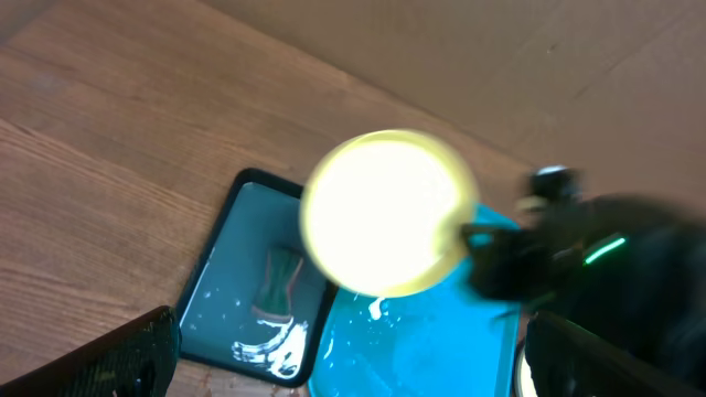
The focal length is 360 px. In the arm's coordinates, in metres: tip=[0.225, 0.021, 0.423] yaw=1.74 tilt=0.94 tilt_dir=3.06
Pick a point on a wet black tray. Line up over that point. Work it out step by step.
Wet black tray: at (224, 270)
Where the gripper would land: (244, 357)
Offset right in the image ≈ -0.042 m
Offset up in the image ≈ 0.111 m
Image right, in the arm's axes = (cos(yaw), sin(yaw)) = (cos(1.74), sin(1.74)) = (-0.168, 0.986)
Image up, in the arm's axes = (-sin(yaw), cos(yaw)) = (-0.986, -0.168)
Move = offset right · image right + offset up · image up = -0.042 · (-0.168, 0.986) + 0.111 · (-0.986, -0.168) = (-0.102, -0.060) m
New position = tip + move = (0.225, 0.021) + (-0.102, -0.060) = (0.123, -0.039) m
Distance to move = √((-0.102)² + (-0.060)²) = 0.118 m
Lined up to begin with (within 0.02 m)? 0.118 ≥ 0.02, so no
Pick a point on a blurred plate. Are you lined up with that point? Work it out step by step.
Blurred plate: at (386, 215)
Where the gripper would land: (244, 357)
Offset right in the image ≈ 0.124 m
Offset up in the image ≈ 0.147 m
Image right, in the arm's axes = (cos(yaw), sin(yaw)) = (cos(1.74), sin(1.74)) = (-0.168, 0.986)
Image up, in the arm's axes = (-sin(yaw), cos(yaw)) = (-0.986, -0.168)
Move = offset right · image right + offset up · image up = 0.124 · (-0.168, 0.986) + 0.147 · (-0.986, -0.168) = (-0.166, 0.098) m
New position = tip + move = (0.225, 0.021) + (-0.166, 0.098) = (0.059, 0.119) m
Distance to move = √((-0.166)² + 0.098²) = 0.193 m
Lined up (within 0.02 m)? 0.193 ≥ 0.02, so no
